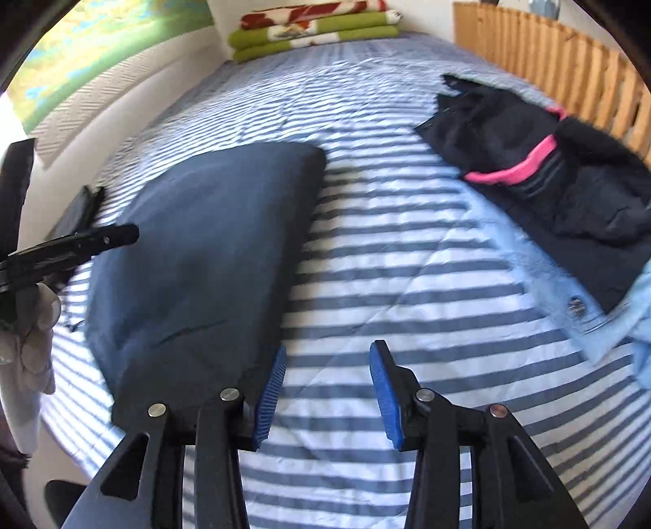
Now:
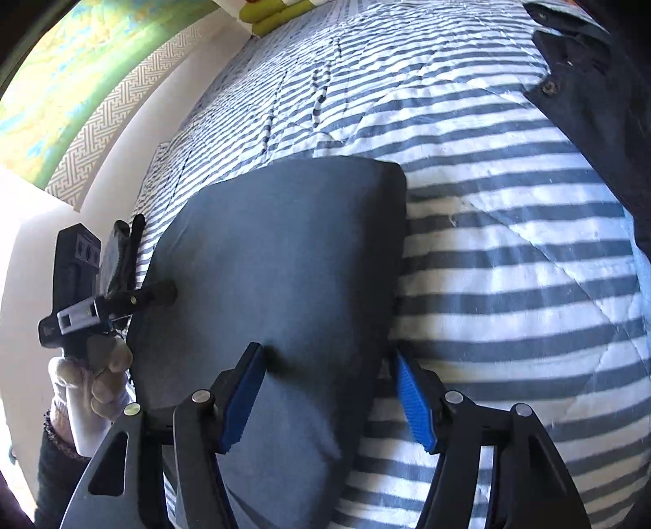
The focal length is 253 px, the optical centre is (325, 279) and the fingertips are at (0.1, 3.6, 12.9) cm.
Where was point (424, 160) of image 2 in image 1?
[340, 157]
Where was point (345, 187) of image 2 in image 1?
[286, 160]
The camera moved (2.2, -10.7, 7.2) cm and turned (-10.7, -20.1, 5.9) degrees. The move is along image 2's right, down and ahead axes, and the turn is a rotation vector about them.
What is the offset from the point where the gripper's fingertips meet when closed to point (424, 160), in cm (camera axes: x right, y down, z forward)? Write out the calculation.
Match in image 1: (340, 157)
Lens distortion: large, but it mostly cancels out here
With the camera's turn undone = (340, 157) rotated by (10.7, 20.1, -5.9) degrees = (424, 71)
Parallax in y = 71 − 160 = -89 px
Pixels from centre = 71 − 279 = -208 px
Depth = (focal length × move down − pixels from centre × move ahead) ÷ parallax = (253 × (-10.7) − (-208) × 7.2) ÷ (-89) = (-2707.1 − (-1497.6)) ÷ (-89) = -1209.5 ÷ (-89) = 13.6 cm
Right of the camera ≈ 6.2 cm
Down from the camera ≈ -7.4 cm
From the fingertips = (right, down, depth) − fingertips = (6.2, -7.4, 13.6) − (0.1, 3.6, 12.9) = (6.1, -11.0, 0.7) cm
Between the fingers? no
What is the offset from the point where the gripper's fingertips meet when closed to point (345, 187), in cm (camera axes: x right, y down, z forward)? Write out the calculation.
Match in image 1: (286, 160)
Lens distortion: too large to triangulate
Depth by eye ≈ 10.9 cm
Right of the camera = (x − centre x) × depth ÷ focal length = (345 − 325) × 10.9 ÷ 253 = 0.9 cm
Down from the camera = (y − centre y) × depth ÷ focal length = (187 − 279) × 10.9 ÷ 253 = -4.0 cm
From the fingertips = (right, down, depth) − fingertips = (0.9, -4.0, 10.9) − (0.1, 3.6, 12.9) = (0.8, -7.6, -2.0) cm
Between the fingers? no
